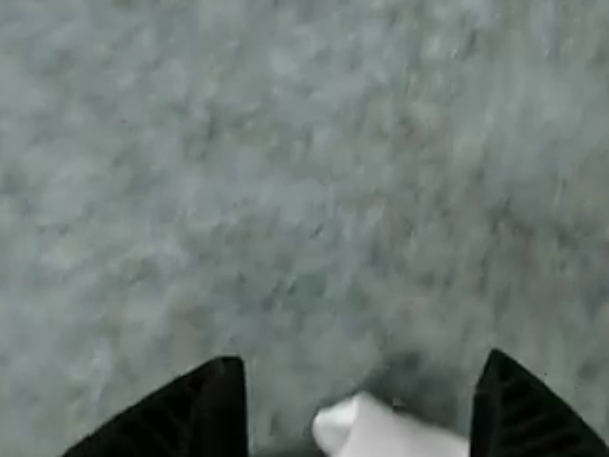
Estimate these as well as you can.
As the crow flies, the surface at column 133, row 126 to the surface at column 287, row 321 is 4.9 centimeters.
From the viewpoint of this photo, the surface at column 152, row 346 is 17.4 centimeters away.
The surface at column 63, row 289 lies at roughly 16.8 centimeters from the camera.
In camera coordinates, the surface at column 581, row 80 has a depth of 15.6 centimeters.
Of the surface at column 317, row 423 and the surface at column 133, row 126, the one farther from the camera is the surface at column 317, row 423.
